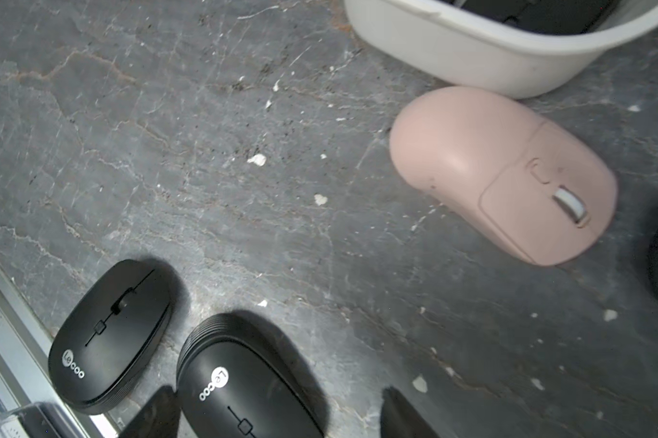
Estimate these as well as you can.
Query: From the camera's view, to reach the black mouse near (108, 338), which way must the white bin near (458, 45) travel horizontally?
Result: Left.
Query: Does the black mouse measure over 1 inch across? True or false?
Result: True.
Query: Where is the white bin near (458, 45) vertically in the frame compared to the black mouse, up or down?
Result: Up.
